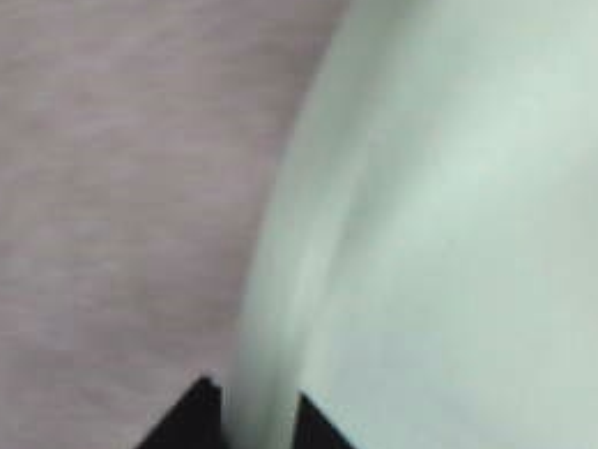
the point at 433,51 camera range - 13.1 centimetres.
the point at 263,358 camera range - 10.6 centimetres.
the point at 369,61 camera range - 12.1 centimetres.
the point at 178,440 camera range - 10.7 centimetres.
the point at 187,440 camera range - 10.7 centimetres.
